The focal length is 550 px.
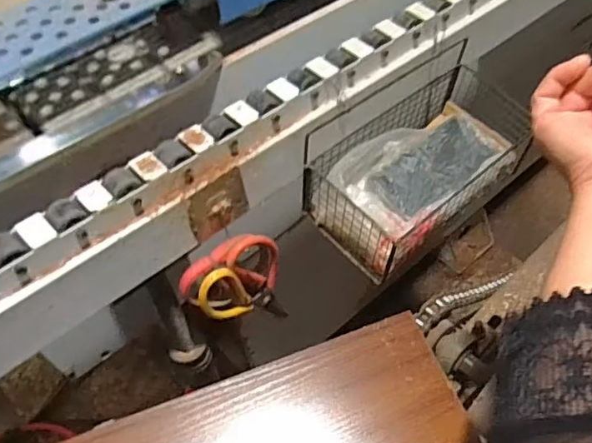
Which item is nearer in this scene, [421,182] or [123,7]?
[123,7]

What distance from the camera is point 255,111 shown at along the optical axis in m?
0.532

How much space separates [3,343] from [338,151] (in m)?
0.363

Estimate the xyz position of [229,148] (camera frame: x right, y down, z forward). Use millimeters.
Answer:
(-57, -64, 522)

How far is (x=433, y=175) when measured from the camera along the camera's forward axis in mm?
658

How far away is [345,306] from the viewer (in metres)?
1.225

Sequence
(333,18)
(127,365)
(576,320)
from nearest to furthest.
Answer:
1. (576,320)
2. (333,18)
3. (127,365)

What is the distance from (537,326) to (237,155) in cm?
33.0

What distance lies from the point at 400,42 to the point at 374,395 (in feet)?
1.247

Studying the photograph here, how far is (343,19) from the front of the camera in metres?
0.737

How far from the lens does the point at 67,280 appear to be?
47.8cm

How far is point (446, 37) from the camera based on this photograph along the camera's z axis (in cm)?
65.1

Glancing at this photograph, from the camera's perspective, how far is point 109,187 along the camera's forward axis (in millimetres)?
477

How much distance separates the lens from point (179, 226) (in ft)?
1.725

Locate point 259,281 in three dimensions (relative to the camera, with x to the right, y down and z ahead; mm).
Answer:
(-38, 68, 619)

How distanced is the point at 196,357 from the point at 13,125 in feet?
1.050

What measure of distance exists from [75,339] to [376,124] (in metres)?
0.438

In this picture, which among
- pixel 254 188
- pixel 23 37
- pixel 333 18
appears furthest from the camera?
pixel 333 18

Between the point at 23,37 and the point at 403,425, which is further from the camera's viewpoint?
the point at 23,37

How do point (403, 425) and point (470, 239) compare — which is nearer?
point (403, 425)

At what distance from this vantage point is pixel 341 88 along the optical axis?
0.581 metres

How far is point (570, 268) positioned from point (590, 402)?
0.074 metres

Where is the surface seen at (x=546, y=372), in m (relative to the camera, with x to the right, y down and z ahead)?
(0.130, 0.078, 0.264)
